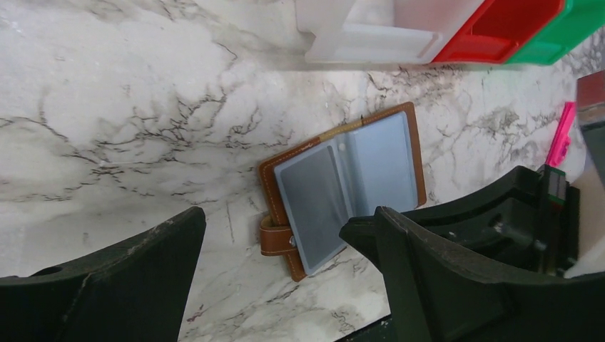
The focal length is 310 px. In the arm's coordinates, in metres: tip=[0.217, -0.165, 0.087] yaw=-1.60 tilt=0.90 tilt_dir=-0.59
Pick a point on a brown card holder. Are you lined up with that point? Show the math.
Brown card holder: pixel (276, 231)
Going straight down, the gripper lands at: (231, 188)
Error right in the image ~ 0.028 m
Error up in the image ~ -0.033 m
Image right, in the arm's axes = (cos(yaw), sin(yaw)) = (cos(-1.60), sin(-1.60)) = (-0.029, -1.000)
Image up, in the arm's axes = (-sin(yaw), cos(yaw)) = (1.000, -0.029)
Move = error right * image right + error up * image up = 0.028 * (-0.029, -1.000) + (-0.033) * (1.000, -0.029) = (-0.034, -0.027) m
New position = tip + move = (0.217, -0.165) + (-0.034, -0.027) = (0.183, -0.192) m
Distance to move = sqrt((-0.034)**2 + (-0.027)**2) = 0.043 m
Lined up (within 0.02 m)? 0.043 >= 0.02, so no
